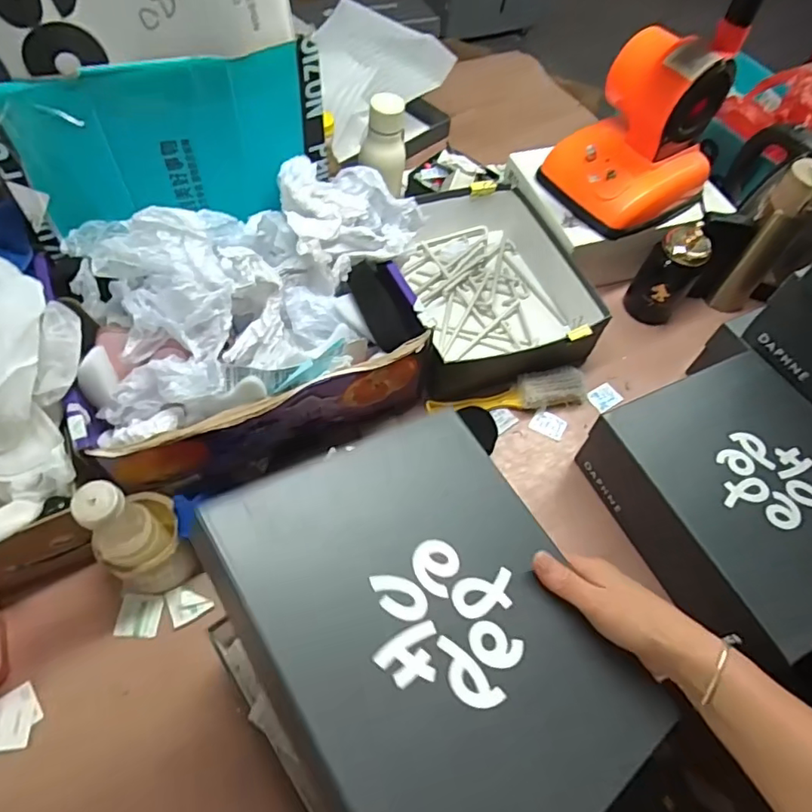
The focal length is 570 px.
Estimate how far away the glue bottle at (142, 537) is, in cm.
57.9
